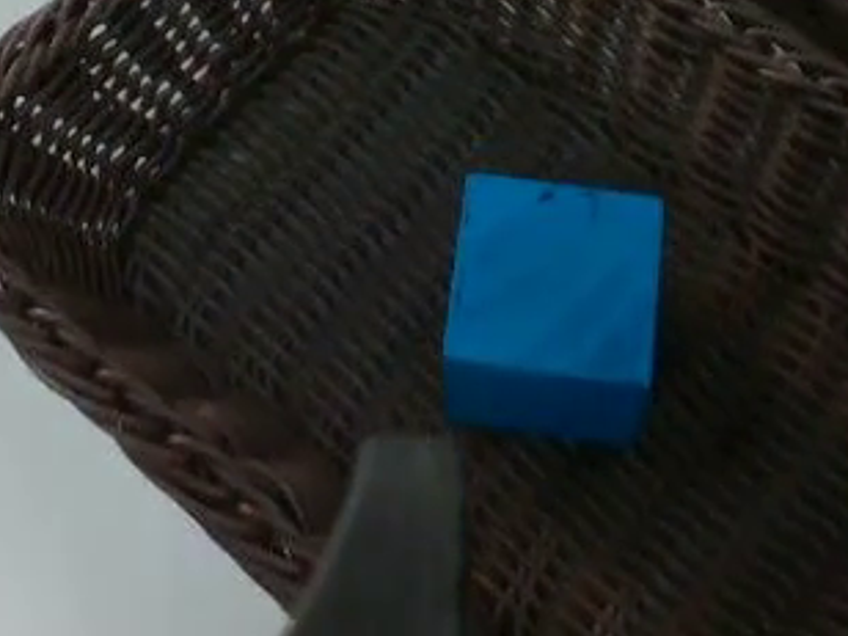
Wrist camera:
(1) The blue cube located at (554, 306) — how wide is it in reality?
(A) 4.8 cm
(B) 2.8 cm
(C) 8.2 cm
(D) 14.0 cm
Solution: A
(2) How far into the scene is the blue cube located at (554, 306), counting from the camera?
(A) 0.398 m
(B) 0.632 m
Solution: A
